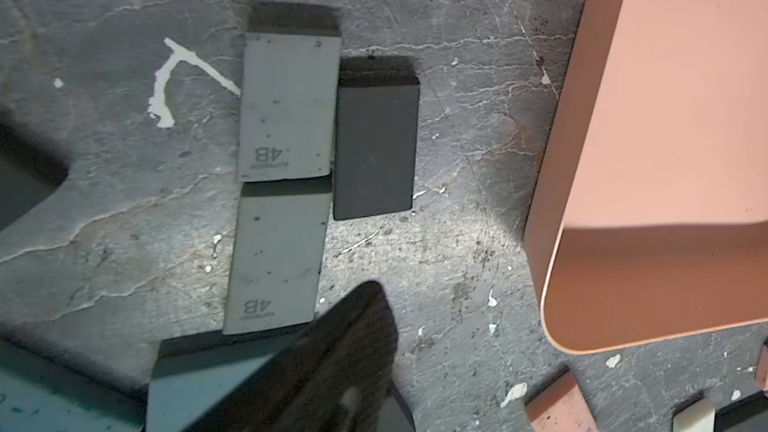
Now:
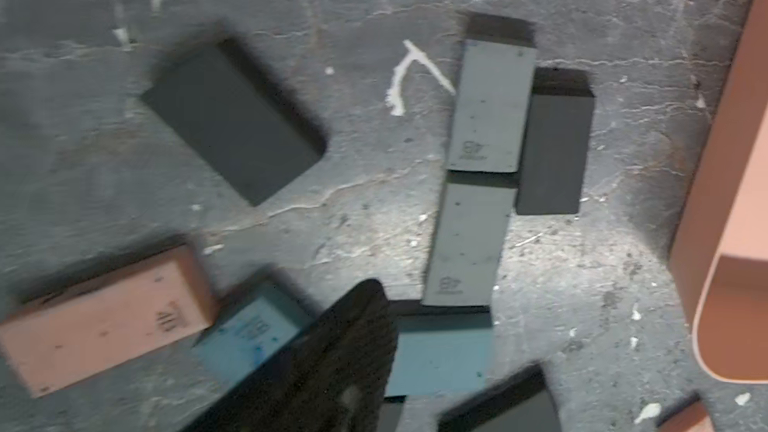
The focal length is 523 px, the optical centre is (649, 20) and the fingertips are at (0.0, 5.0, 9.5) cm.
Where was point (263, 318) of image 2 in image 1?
out of view
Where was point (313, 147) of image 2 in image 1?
[42, 177]
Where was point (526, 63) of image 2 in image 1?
[327, 54]
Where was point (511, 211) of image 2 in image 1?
[328, 218]
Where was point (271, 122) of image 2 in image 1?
out of view
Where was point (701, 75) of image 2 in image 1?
[543, 51]
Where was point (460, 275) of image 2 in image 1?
[270, 295]
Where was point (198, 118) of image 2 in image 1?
out of view
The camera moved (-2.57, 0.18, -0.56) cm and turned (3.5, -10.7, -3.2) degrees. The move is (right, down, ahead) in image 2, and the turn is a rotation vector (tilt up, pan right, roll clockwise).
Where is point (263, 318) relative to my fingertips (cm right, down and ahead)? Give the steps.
In image 1: out of view, so can't triangulate
Depth by eye ≈ 16.8 cm
Right of the camera ≈ -12.4 cm
Down from the camera ≈ 9.0 cm
Offset = (right, down, depth) − fingertips = (-12.4, 9.0, 16.8) − (0.0, 5.0, 9.5) = (-12.4, 4.0, 7.3) cm
Between the fingers? no
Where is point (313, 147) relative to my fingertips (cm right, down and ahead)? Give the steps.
In image 1: (42, 177)
Lens distortion: small
Without the rotation = (42, 177) rotated by (-3.5, 10.7, 3.2) degrees = (218, 156)
Parallax in x = 218 − 313 = -95 px
Pixels from centre = 218 − 649 = -431 px
Depth = (focal length × move right − pixels from centre × move ahead) ÷ parallax = (523 × (-2.57) − (-431) × (-0.56)) ÷ (-95) = (-1344.11 − 241.36) ÷ (-95) = -1585.47 ÷ (-95) = 16.7 cm
Right of the camera ≈ -10.8 cm
Down from the camera ≈ 3.8 cm
Offset = (right, down, depth) − fingertips = (-10.8, 3.8, 16.7) − (0.0, 5.0, 9.5) = (-10.8, -1.2, 7.2) cm
Between the fingers? no
